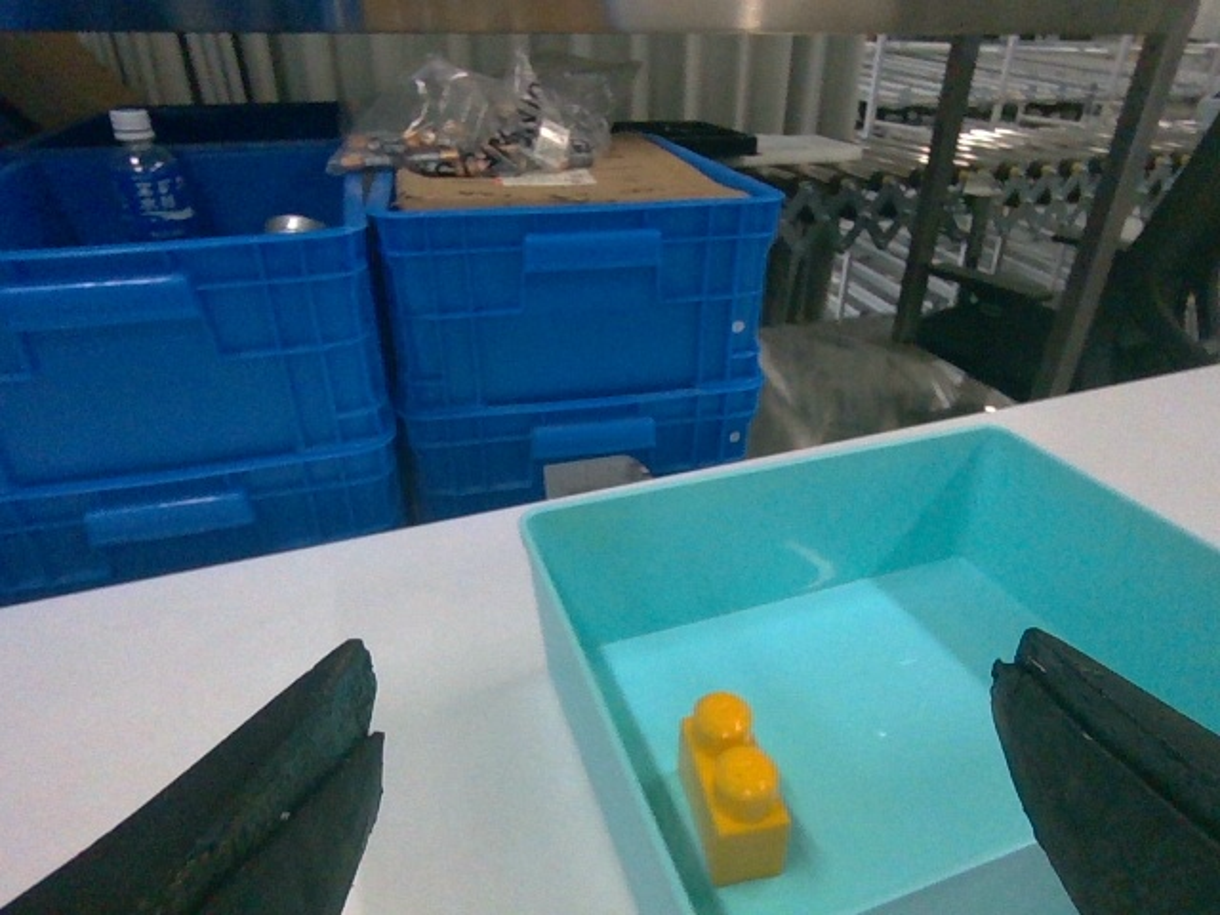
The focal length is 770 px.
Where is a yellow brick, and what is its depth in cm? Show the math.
Position in the image: (738, 786)
Edges: (705, 694), (759, 877)
Size in the image = √((759 − 705)² + (877 − 694)²) = 191 px
Actual size ≈ 7.6 cm
Depth = focal length × actual size / size in the image = 770 × 7.6 / 191 = 30.6 cm
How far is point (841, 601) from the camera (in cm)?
48.3
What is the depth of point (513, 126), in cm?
73.2
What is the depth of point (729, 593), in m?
0.466
